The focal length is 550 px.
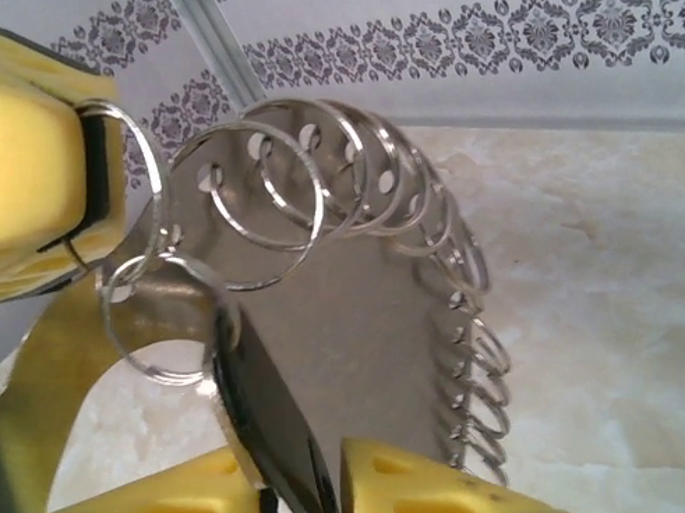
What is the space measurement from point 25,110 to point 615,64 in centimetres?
49.4

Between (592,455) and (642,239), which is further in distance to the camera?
(642,239)

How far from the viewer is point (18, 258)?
0.071m

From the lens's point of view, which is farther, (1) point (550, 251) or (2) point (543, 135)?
(2) point (543, 135)

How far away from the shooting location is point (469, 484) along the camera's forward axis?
0.074 m

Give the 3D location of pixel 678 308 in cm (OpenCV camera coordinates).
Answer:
(18.8, 2.9, 31.9)

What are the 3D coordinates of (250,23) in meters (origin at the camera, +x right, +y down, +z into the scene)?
(-0.122, -0.309, 0.717)

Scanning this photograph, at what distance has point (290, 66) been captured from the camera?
28.65 inches

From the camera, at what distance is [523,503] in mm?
69

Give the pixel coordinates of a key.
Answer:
[272,421]

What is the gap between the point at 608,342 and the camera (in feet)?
1.053

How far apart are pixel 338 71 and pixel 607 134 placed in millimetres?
336

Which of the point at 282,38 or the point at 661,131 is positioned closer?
the point at 661,131

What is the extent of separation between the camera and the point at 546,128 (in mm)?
512

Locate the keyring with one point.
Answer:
(320,207)

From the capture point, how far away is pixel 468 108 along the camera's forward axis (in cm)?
58.6

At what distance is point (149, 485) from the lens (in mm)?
71

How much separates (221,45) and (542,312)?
60.5 cm

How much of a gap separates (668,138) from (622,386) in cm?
22.3
